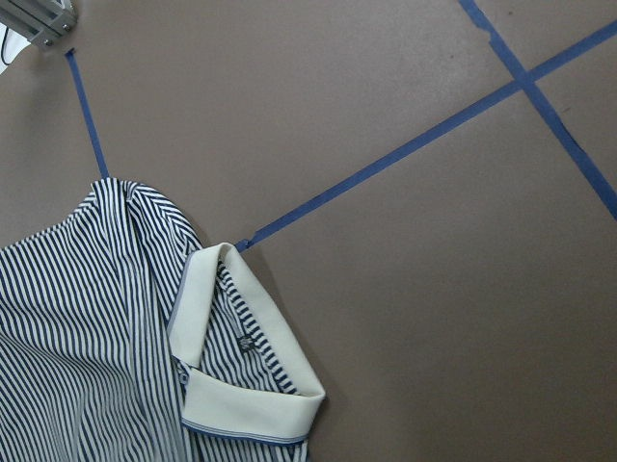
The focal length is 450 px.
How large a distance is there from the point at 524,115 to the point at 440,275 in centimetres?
13.9

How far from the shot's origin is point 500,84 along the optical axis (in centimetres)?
35.4

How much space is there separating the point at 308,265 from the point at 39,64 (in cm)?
46.6

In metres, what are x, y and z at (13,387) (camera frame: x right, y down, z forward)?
(-0.319, 0.170, 0.476)

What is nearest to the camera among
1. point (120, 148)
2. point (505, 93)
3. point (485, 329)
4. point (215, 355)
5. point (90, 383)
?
point (485, 329)

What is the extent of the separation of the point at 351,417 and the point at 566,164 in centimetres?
25.0

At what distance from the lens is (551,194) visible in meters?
0.33

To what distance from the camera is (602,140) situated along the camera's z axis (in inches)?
12.60

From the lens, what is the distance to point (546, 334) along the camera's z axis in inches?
12.17

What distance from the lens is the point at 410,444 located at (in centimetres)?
32.7

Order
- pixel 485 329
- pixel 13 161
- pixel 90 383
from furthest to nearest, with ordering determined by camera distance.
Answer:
pixel 13 161, pixel 90 383, pixel 485 329

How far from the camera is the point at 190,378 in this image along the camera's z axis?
40.1 centimetres

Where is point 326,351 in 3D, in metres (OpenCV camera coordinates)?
(0.014, 0.100, 0.364)

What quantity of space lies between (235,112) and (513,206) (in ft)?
0.89

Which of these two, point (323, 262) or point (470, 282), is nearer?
point (470, 282)

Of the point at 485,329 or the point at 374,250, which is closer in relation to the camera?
the point at 485,329

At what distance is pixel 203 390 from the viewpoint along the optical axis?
39.2cm

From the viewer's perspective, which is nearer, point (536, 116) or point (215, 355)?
point (536, 116)

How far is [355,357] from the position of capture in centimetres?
35.4

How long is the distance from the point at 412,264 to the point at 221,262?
0.17m

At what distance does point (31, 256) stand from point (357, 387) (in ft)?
1.23

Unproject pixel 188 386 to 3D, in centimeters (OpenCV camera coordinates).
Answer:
(-10.9, 14.1, 40.1)

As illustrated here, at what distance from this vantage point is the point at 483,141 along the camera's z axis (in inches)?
13.81
